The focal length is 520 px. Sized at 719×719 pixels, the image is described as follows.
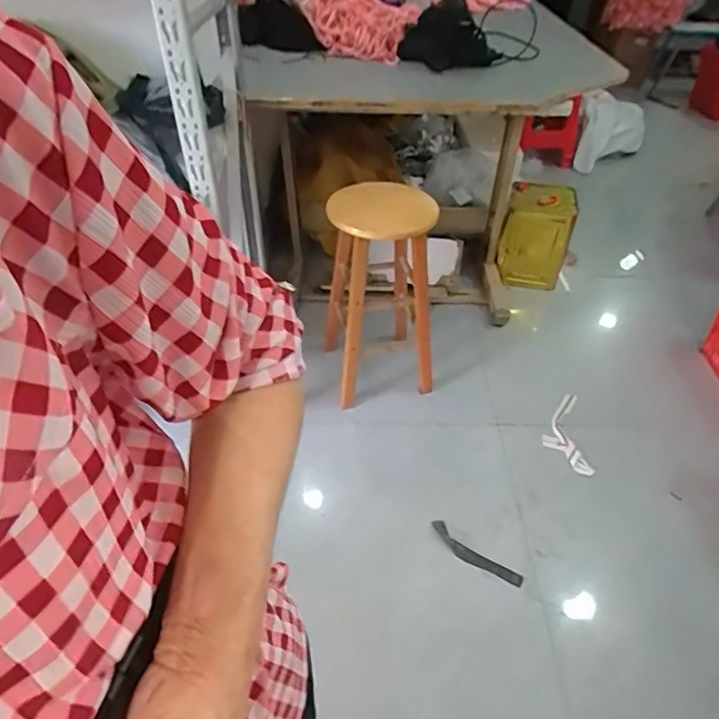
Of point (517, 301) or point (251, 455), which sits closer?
point (251, 455)

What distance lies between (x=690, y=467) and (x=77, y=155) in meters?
1.685

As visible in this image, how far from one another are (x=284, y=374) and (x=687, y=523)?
1.470m

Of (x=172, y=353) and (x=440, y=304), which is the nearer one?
(x=172, y=353)

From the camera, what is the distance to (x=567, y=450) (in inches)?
57.81

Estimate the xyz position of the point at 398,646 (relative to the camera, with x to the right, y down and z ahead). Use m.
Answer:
(0.084, 0.620, 1.129)

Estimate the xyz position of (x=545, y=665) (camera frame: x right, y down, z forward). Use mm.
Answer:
(382, 630, 1074)

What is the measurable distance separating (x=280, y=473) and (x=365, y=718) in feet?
3.239

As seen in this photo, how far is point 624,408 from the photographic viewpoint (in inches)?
64.81

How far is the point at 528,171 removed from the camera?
258.7 cm

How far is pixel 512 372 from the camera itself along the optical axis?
69.85 inches

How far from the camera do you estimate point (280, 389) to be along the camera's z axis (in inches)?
11.82

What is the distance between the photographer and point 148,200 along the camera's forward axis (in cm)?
20.4

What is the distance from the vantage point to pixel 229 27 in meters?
1.185

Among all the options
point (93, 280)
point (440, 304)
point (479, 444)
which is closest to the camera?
point (93, 280)

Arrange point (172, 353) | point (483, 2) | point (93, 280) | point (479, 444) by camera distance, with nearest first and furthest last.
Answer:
point (93, 280) → point (172, 353) → point (479, 444) → point (483, 2)

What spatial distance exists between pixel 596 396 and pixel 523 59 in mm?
1057

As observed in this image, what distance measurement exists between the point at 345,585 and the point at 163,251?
115.9 centimetres

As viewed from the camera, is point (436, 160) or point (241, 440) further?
point (436, 160)

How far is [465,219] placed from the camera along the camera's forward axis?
1.977 meters

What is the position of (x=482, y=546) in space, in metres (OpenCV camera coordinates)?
(0.297, 0.451, 1.262)

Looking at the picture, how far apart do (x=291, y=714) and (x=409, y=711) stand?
77.2 centimetres

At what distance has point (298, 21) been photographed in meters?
1.835
